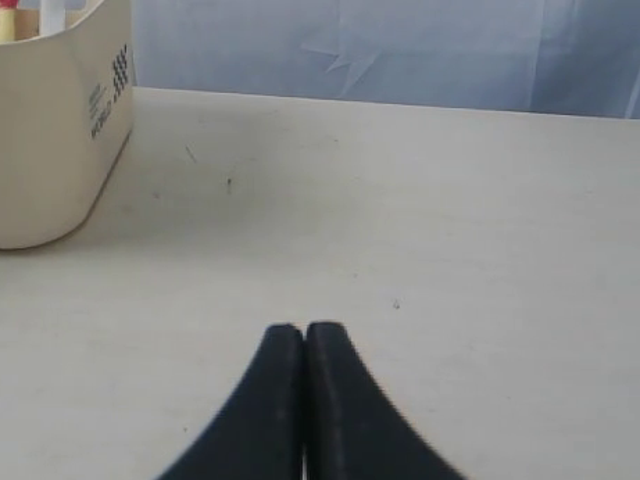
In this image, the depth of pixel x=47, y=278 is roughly 43.0 cm.
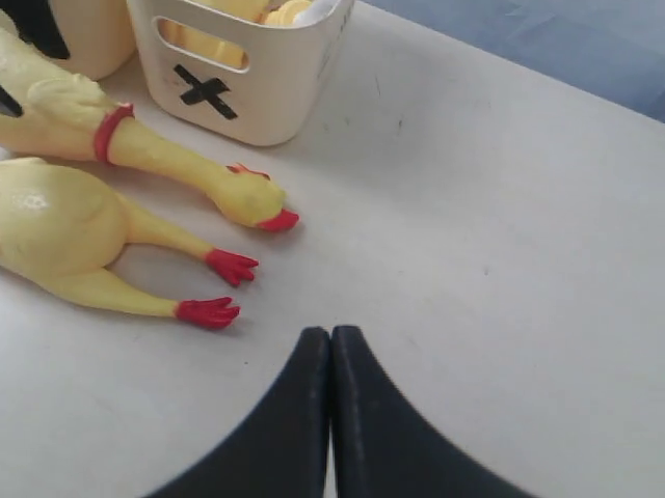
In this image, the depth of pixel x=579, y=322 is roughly 45.6 cm.
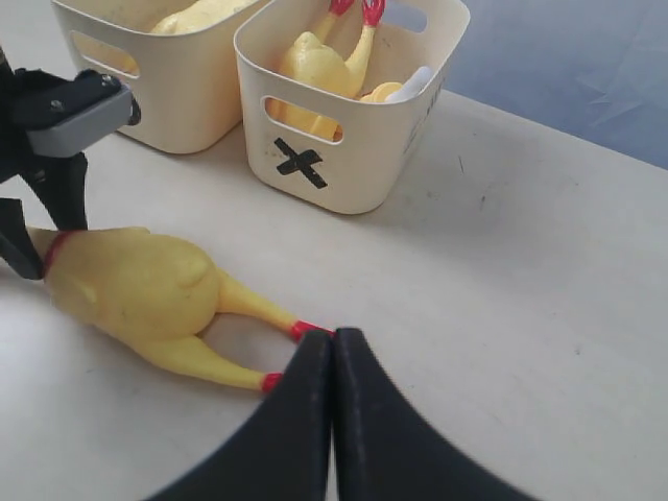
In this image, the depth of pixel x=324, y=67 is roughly 50.2 cm.
